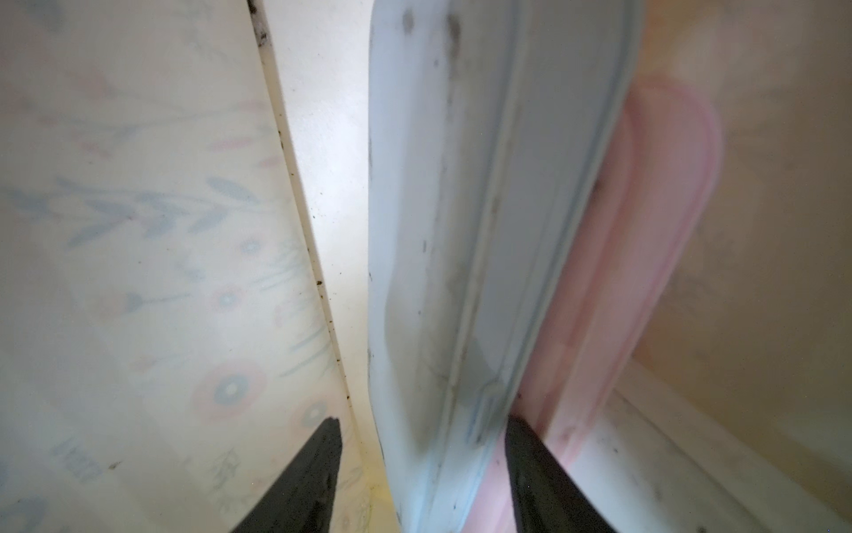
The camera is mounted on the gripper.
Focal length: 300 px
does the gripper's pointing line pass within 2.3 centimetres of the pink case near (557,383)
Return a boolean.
false

